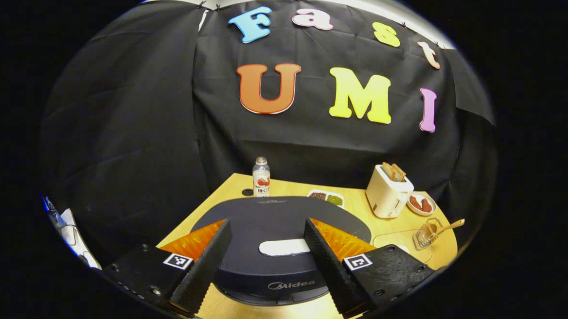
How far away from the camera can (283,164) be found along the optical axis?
2.589ft

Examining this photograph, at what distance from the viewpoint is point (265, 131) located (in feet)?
2.389

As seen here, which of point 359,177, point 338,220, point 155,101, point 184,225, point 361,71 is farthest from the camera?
point 359,177

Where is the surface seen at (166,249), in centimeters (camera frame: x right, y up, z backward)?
(-8.1, -7.3, -6.7)

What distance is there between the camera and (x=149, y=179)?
51.5 cm

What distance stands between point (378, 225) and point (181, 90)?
1.056 metres

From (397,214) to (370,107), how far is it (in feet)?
1.856

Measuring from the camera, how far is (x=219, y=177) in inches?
33.78

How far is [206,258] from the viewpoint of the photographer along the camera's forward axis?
0.072 m

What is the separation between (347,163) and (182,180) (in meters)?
0.874

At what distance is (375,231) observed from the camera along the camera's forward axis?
0.399 m

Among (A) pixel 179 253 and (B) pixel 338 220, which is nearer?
(A) pixel 179 253

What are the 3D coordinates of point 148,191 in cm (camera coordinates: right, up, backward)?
(-64.2, -17.4, -51.3)

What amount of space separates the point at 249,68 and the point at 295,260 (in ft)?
2.637

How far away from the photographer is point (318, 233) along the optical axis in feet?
0.375

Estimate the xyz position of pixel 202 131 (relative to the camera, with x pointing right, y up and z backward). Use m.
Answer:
(-0.437, 0.174, -0.742)

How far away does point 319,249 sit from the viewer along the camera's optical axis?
0.098 metres

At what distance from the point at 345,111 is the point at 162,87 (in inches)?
34.27

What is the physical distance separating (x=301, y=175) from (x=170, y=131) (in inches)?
27.79

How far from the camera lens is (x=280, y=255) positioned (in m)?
0.110

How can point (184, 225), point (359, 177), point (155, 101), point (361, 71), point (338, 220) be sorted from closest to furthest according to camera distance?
point (338, 220) < point (184, 225) < point (155, 101) < point (361, 71) < point (359, 177)

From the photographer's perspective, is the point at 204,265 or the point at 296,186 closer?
the point at 204,265

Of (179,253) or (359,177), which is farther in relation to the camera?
(359,177)
